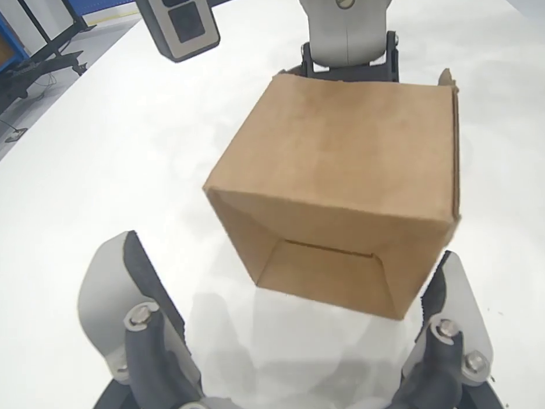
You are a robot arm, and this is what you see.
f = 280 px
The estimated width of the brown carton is 8.6cm.
